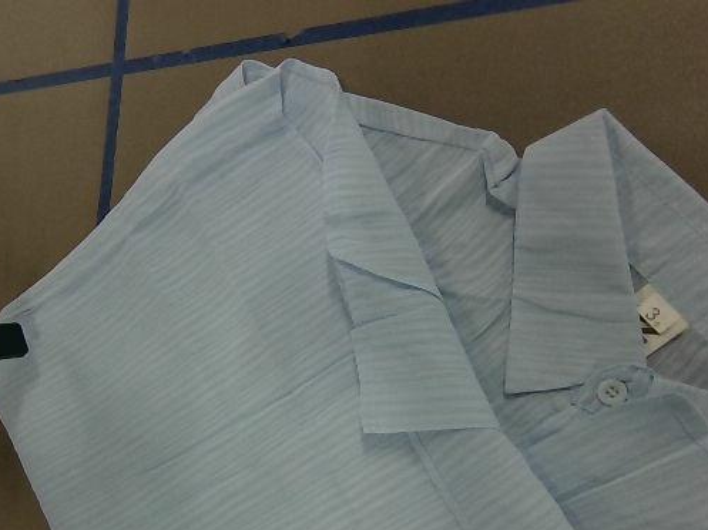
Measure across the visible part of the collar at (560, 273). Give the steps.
Actual size ≈ 11.9 cm
Endpoints: (542, 139), (576, 383)
Apparent size = sqrt((576 - 542)^2 + (383 - 139)^2) = 246 px
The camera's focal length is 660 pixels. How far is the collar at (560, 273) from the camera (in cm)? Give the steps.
Depth = focal length * actual size / apparent size = 660 * 11.9 / 246 = 31.9 cm
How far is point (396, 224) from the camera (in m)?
0.349
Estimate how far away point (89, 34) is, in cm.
45.3
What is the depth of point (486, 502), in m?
0.317
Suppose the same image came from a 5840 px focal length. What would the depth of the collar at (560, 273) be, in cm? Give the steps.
Depth = focal length * actual size / apparent size = 5840 * 11.9 / 246 = 282.5 cm
